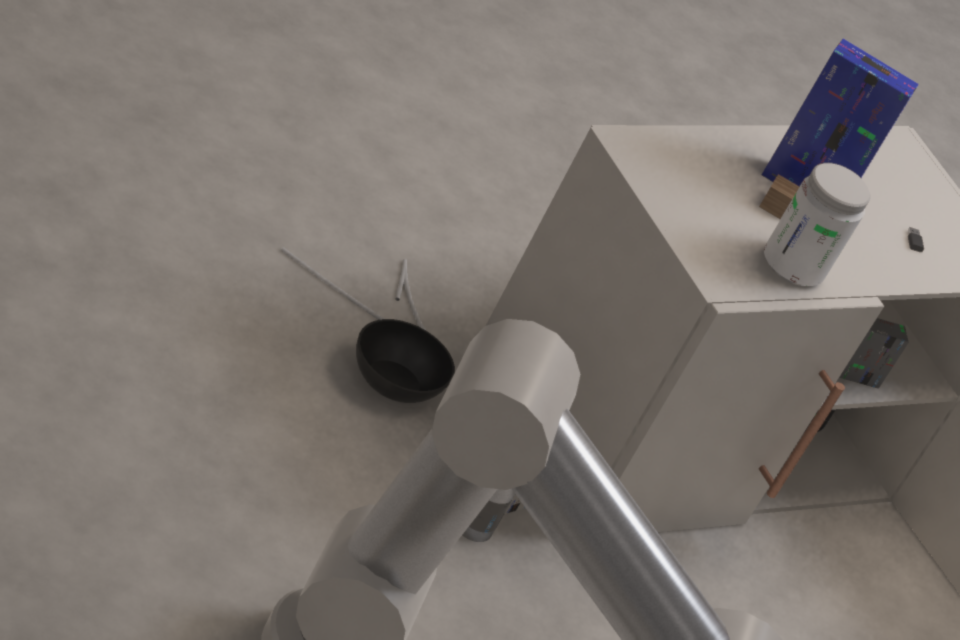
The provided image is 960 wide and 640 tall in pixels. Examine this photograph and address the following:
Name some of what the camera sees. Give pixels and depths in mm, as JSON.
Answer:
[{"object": "box", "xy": [842, 116], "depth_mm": 3117}, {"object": "bowl", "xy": [403, 361], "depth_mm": 3266}]

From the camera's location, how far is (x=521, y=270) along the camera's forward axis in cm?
324.1

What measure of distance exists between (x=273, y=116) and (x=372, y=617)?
3.007 ft

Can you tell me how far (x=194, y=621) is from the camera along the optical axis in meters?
2.866

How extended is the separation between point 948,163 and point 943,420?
76.8 cm

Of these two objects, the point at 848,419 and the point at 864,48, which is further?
the point at 864,48

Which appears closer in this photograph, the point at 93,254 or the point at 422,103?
the point at 93,254

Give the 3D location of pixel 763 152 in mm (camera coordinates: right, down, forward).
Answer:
(305, -180, 3224)

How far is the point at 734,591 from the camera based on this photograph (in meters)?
3.209

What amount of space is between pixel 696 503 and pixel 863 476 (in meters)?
0.301

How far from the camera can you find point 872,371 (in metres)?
3.261

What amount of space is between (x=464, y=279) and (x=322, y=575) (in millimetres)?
726

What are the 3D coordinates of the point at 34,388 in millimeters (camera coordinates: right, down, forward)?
(-449, 69, 3018)

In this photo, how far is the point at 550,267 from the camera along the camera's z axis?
319.7 cm

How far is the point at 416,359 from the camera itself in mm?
3266

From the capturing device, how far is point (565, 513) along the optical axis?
2634 mm

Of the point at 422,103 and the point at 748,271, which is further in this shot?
the point at 422,103

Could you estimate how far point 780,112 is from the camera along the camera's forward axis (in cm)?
396.7
